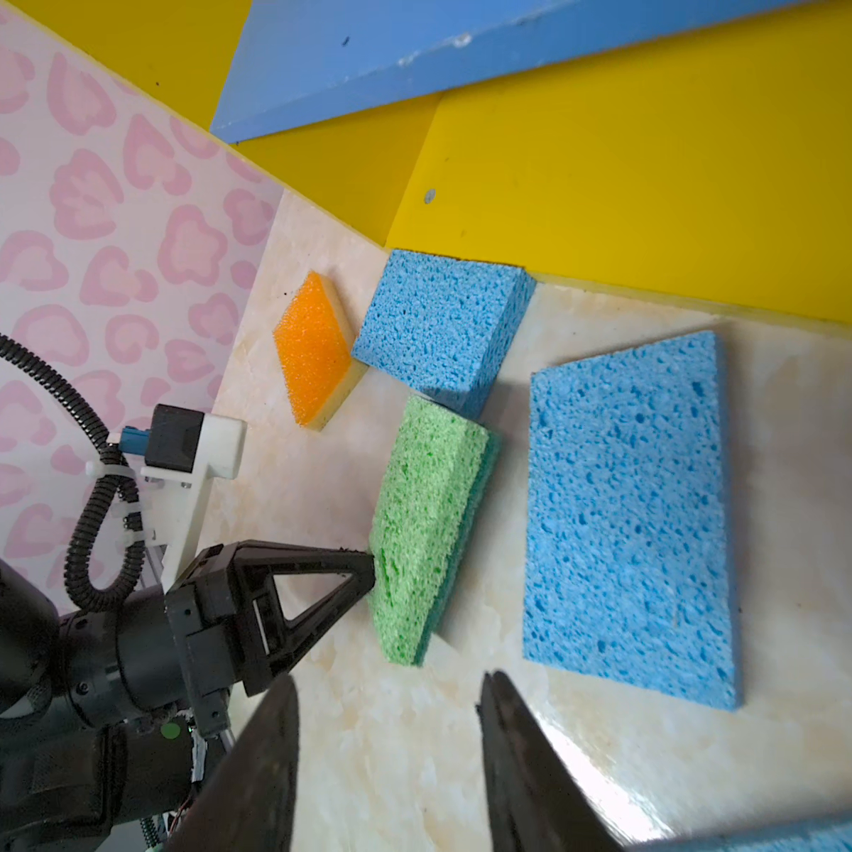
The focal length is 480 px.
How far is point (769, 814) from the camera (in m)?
0.14
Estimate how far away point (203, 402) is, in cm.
65.0
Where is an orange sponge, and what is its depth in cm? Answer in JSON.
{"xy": [312, 335], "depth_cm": 38.5}
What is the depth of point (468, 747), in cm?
22.4
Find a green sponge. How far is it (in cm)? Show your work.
Position in the image: (444, 451)
Edges: (380, 642), (456, 414)
Size in pixels = sqrt((456 - 380)^2 + (642 - 414)^2) = 240 px
Actual size ≈ 12.0 cm
Depth = focal length * actual size / size in pixels = 480 * 12.0 / 240 = 24.0 cm
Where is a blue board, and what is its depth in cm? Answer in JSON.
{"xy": [326, 57], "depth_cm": 15.7}
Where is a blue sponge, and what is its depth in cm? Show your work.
Position in the image: (629, 601)
Edges: (527, 530), (725, 520)
Size in pixels = sqrt((725 - 527)^2 + (530 - 520)^2) = 198 px
Actual size ≈ 7.2 cm
Depth = focal length * actual size / size in pixels = 480 * 7.2 / 198 = 17.5 cm
